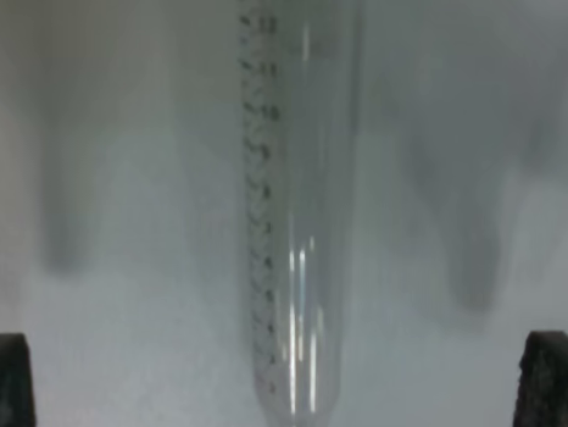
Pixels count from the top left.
Operator: Could you estimate how far pixel (x=363, y=5) is from the camera, in cm? Tell me briefly.
Robot: I'd say 11.8cm.
Operator: Depth of pixel (x=233, y=89) from the viewer, in cm? Tell me briefly.
Robot: Close to 12.3cm.
Operator: Give the depth of pixel (x=405, y=271) relative to the camera. (in cm) Tell me briefly.
Robot: 13.8cm, roughly.
Operator: Could you estimate how far pixel (x=34, y=156) is from the camera, in cm? Tell me briefly.
Robot: Close to 12.7cm.
Operator: What depth would a depth sensor at the camera report for pixel (x=279, y=179), in cm? Tell me briefly.
Robot: Approximately 12.9cm.
Operator: How far away does pixel (x=137, y=223) sit from the point where this was shot, in cm? Tell me briefly.
Robot: Its depth is about 13.3cm.
Operator: Compute the depth of pixel (x=68, y=86) in camera coordinates. (in cm) Tell me briefly.
Robot: I'd say 12.2cm.
